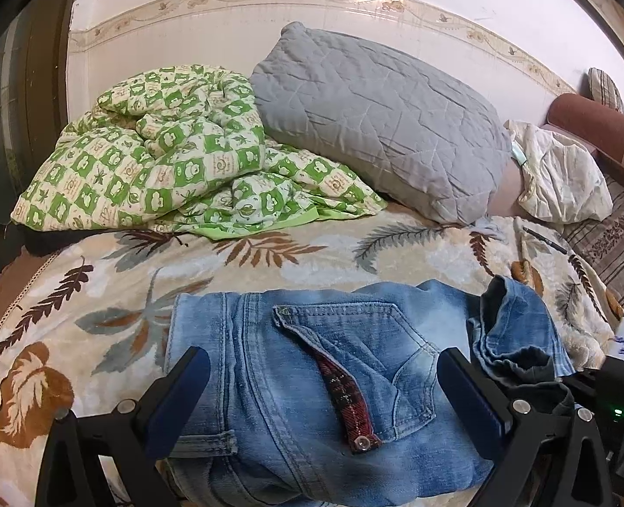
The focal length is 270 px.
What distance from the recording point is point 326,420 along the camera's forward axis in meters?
0.134

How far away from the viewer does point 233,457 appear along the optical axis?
0.112m

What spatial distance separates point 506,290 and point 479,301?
0.119 ft

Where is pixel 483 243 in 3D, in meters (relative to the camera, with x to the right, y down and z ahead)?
(0.327, -0.025, 0.438)

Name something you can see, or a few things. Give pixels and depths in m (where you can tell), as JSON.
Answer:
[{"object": "cream cloth", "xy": [563, 178]}, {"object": "grey pillow", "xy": [380, 121], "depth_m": 0.419}, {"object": "red plaid strip", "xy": [345, 391], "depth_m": 0.146}, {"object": "leaf-patterned bedspread", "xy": [106, 287], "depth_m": 0.260}, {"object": "cuffs", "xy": [515, 335]}, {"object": "green checked quilt", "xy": [171, 156], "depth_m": 0.345}]

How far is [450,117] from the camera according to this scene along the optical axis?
439 mm

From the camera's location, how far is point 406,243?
404mm

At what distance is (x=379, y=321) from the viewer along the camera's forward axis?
201 mm

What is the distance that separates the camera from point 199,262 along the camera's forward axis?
1.018ft

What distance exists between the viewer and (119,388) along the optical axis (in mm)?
163

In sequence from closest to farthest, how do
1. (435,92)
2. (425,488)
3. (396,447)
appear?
1. (425,488)
2. (396,447)
3. (435,92)

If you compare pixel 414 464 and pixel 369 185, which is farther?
pixel 369 185

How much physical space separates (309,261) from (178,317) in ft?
0.643

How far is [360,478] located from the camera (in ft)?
0.341

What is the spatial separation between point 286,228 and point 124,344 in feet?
0.882

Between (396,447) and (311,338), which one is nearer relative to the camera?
(396,447)

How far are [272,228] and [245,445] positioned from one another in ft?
0.989

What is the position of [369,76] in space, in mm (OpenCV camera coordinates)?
(111, -360, 443)
